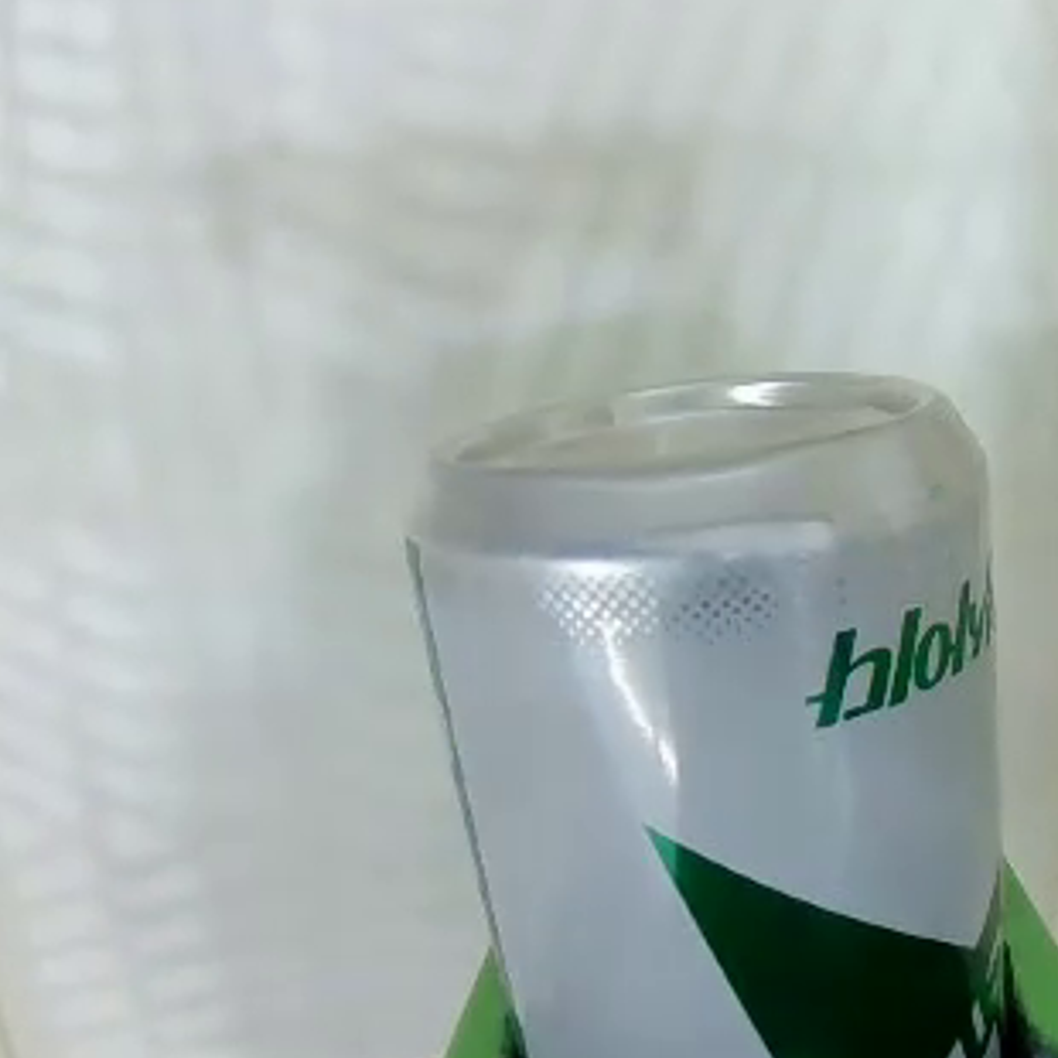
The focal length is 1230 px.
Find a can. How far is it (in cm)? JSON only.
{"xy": [708, 598], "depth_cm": 8.8}
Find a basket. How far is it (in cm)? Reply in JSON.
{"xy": [117, 155], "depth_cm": 18.3}
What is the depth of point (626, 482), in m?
0.09
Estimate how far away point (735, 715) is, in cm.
9.0
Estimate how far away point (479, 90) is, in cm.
18.6
